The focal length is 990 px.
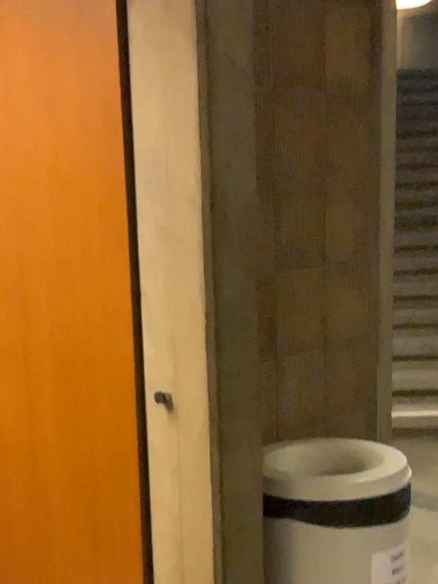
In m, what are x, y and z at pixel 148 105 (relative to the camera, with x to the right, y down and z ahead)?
(-0.16, -0.41, 2.27)

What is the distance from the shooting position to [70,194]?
7.83 ft

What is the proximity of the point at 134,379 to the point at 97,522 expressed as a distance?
0.40 m

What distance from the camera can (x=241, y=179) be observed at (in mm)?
2248

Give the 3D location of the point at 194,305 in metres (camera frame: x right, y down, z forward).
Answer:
(-0.05, 0.03, 2.20)

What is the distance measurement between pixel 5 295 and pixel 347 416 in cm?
127

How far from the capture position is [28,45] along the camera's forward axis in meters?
2.40

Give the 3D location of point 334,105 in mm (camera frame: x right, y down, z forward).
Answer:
(346, -558, 3088)

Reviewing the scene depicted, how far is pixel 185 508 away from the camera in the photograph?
2290 millimetres

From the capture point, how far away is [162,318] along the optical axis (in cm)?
228

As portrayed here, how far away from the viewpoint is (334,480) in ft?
8.24

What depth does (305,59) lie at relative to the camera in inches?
117

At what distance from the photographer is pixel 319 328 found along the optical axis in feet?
10.3

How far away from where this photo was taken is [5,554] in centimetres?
262

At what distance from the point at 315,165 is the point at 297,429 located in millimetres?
814
